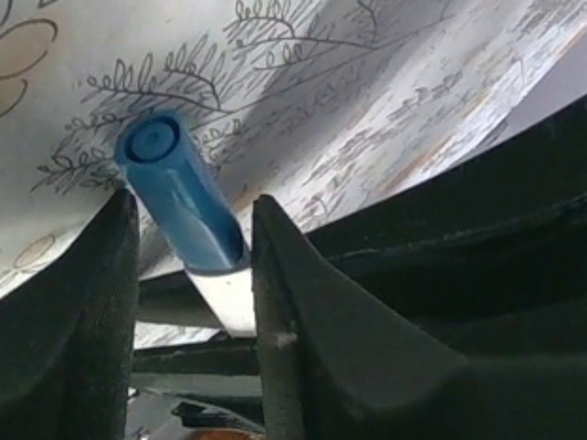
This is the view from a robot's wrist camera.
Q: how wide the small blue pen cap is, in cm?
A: 1.2
